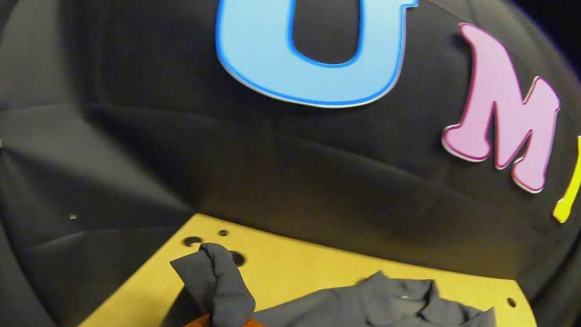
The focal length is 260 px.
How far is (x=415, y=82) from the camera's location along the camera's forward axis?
37.0cm

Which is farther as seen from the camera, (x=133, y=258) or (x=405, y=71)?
(x=133, y=258)

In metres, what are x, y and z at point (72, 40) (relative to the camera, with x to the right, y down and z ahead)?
(-0.437, -0.352, 0.348)

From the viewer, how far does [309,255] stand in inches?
20.47

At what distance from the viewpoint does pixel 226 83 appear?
0.40 metres

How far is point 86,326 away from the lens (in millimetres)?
190

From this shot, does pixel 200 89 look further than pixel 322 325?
Yes

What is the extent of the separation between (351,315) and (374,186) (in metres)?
0.26

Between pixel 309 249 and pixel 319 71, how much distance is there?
0.41 metres

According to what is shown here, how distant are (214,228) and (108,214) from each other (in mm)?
259

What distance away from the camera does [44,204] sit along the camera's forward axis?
13.73 inches

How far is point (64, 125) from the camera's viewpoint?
383 mm

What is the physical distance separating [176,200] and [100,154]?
219 mm

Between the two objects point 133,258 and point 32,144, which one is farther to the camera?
point 133,258

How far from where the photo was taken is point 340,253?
0.55 m

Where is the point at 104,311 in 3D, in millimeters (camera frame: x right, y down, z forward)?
(-256, 237, 229)

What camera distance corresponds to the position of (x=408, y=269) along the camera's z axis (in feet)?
1.78

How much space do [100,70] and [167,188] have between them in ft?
1.14

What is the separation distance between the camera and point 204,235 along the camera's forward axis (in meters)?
0.51

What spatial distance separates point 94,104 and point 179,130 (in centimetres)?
21.8

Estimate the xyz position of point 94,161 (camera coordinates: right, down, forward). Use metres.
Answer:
(-0.418, -0.023, 0.433)

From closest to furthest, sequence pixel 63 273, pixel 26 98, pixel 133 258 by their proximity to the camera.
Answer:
1. pixel 26 98
2. pixel 63 273
3. pixel 133 258

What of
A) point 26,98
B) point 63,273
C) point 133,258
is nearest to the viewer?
point 26,98
